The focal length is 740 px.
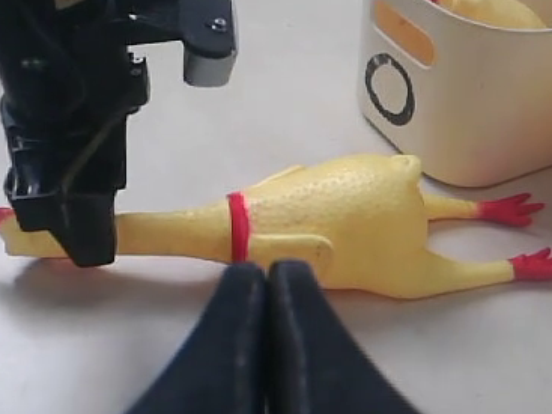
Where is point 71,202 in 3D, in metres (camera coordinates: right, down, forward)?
(-0.106, -0.003, 0.387)

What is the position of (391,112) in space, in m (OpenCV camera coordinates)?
(0.091, -0.074, 0.575)

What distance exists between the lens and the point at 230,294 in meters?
0.10

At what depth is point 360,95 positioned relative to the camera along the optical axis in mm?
617

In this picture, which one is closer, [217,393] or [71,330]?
[217,393]

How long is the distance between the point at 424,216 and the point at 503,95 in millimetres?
95

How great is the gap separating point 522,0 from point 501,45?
0.815 feet

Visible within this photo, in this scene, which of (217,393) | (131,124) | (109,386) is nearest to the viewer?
(217,393)

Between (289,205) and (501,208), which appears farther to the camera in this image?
(501,208)

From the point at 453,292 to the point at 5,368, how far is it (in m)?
0.27

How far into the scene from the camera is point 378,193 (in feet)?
1.47

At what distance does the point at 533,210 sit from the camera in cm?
53.8

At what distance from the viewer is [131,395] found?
16.61 inches

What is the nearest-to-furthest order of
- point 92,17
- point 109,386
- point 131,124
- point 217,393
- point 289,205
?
1. point 217,393
2. point 92,17
3. point 109,386
4. point 289,205
5. point 131,124

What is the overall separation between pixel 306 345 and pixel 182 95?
0.56 m

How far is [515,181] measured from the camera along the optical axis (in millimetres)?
569

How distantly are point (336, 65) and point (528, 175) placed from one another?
8.08 inches

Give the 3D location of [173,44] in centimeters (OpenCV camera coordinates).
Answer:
(-9.9, -15.7, 70.2)

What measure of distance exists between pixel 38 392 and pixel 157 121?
0.26 m

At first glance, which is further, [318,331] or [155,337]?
[155,337]

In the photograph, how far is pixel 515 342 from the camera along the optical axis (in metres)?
0.46

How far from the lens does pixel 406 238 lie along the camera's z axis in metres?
0.46

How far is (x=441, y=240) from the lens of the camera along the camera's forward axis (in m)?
0.52
